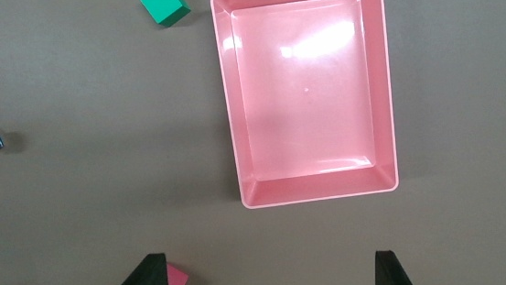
(1) Is the pink tray seen at x=384, y=90 located on the left relative to the gripper in this image? Yes or no?
Solution: no
